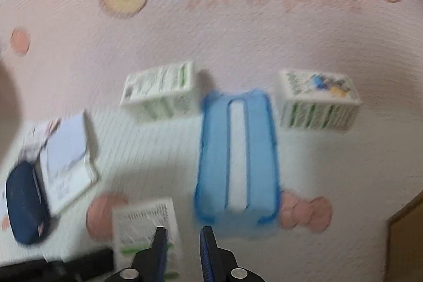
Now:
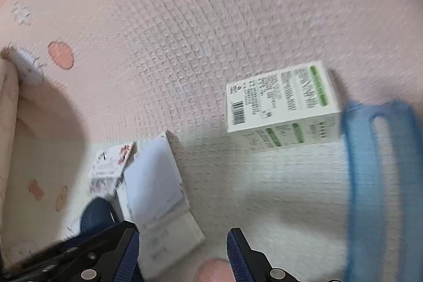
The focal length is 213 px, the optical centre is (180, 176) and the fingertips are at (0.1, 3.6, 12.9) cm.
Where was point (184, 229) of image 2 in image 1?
[83, 174]
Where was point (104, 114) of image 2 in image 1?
[40, 97]
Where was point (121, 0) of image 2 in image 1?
[76, 10]
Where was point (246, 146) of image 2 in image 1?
[134, 119]
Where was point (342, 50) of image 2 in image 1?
[215, 57]
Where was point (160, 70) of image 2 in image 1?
[88, 65]
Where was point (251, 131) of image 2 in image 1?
[134, 105]
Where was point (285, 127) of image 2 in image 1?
[156, 101]
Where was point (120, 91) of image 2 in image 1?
[57, 80]
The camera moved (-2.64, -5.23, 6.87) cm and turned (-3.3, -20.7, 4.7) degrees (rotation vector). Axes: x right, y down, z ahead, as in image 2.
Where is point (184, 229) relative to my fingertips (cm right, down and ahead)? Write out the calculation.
In image 1: (83, 174)
Lens distortion: small
Without the rotation = (83, 174) rotated by (3.3, 20.7, -4.7) degrees = (165, 167)
Parallax in y = 167 − 229 = -62 px
Pixels from centre = 167 − 176 = -9 px
Depth = (focal length × move down − pixels from centre × move ahead) ÷ parallax = (213 × (-5.23) − (-9) × 6.87) ÷ (-62) = (-1113.99 − (-61.83)) ÷ (-62) = -1052.16 ÷ (-62) = 17.0 cm
Right of the camera = (x − centre x) × depth ÷ focal length = (184 − 180) × 17.0 ÷ 213 = 0.3 cm
Down from the camera = (y − centre y) × depth ÷ focal length = (229 − 176) × 17.0 ÷ 213 = 4.2 cm
Offset = (right, down, depth) − fingertips = (0.3, 4.2, 17.0) − (0.1, 3.6, 12.9) = (0.2, 0.6, 4.1) cm
If I closed now, would that point be between the fingertips? no
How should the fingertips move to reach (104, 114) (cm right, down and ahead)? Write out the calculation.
In image 1: (40, 97)
Lens distortion: too large to triangulate
Depth ≈ 31.7 cm
Right of the camera ≈ -12.3 cm
Down from the camera ≈ -10.0 cm
Offset = (right, down, depth) − fingertips = (-12.3, -10.0, 31.7) − (0.1, 3.6, 12.9) = (-12.4, -13.6, 18.8) cm
If I closed now, would that point be between the fingertips? no
